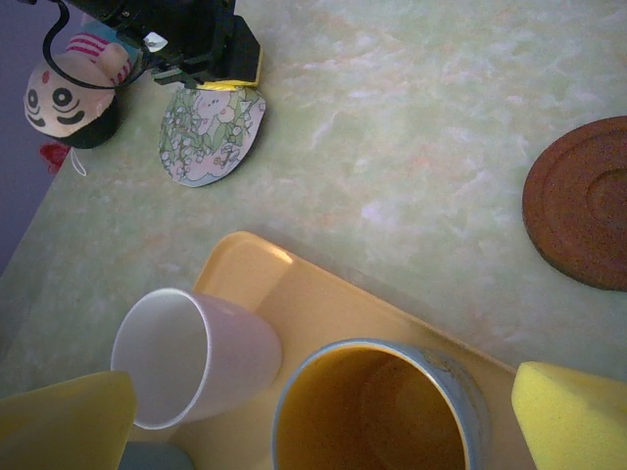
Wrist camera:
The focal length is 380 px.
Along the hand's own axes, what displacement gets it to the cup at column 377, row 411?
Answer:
It's 0.039 m right, 0.140 m down and 0.111 m forward.
